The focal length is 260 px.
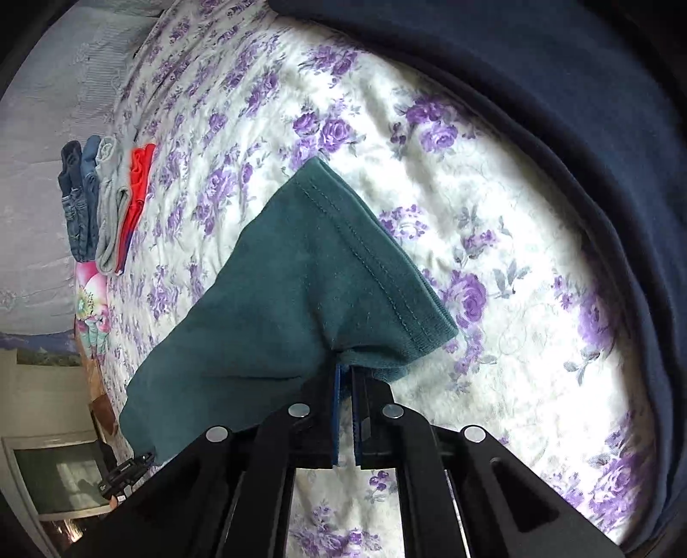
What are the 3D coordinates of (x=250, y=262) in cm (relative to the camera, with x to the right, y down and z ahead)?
(-5.6, -1.8, 14.9)

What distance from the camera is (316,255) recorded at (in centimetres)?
13.1

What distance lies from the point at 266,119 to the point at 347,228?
0.125 m

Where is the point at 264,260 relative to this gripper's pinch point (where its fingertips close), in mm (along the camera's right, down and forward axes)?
(-47, -55, 16)

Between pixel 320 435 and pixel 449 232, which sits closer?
pixel 320 435

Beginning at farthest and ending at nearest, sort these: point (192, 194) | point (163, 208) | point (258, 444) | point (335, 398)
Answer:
1. point (163, 208)
2. point (192, 194)
3. point (335, 398)
4. point (258, 444)

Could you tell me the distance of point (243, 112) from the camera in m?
0.182

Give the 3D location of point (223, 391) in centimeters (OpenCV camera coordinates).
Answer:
(-8.3, 6.8, 15.9)

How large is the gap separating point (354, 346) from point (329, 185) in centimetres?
8.0

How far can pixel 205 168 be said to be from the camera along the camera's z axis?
0.210m

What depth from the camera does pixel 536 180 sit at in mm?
79

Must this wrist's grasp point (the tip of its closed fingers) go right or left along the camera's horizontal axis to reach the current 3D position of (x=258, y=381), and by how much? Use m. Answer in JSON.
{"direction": "left", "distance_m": 0.054}

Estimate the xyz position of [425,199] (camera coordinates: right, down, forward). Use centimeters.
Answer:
(3.3, -3.8, 10.2)

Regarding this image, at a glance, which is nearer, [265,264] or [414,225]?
[414,225]

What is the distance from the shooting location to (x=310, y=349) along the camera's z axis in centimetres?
13.4

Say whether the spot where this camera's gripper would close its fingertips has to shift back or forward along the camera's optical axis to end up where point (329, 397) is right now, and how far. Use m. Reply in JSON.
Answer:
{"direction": "back", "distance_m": 0.043}

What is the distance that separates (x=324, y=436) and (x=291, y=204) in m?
0.118

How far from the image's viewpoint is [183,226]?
0.228 m

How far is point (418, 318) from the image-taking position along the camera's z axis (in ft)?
0.345

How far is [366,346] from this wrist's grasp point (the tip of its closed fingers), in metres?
0.018

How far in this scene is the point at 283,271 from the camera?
0.459 ft

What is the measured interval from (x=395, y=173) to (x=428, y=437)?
0.348 feet

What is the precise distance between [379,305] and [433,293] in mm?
25

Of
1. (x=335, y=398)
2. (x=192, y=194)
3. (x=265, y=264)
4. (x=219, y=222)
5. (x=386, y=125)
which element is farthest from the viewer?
(x=192, y=194)

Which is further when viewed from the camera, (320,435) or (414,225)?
(414,225)

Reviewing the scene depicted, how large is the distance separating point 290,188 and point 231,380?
12.6cm

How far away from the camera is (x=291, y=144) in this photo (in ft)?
0.486
